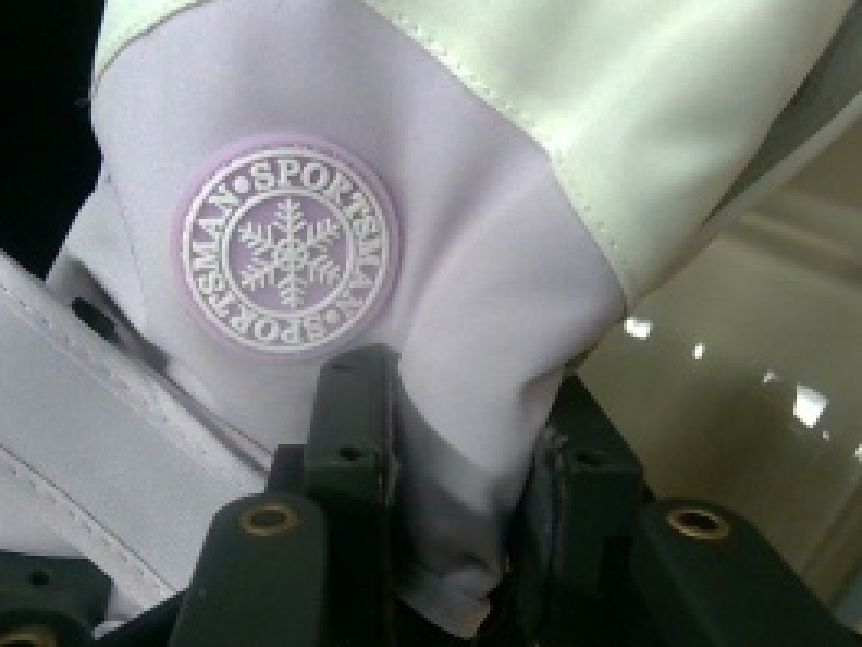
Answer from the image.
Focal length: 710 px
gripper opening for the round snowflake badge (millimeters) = 27
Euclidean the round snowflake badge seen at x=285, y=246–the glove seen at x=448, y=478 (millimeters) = 35
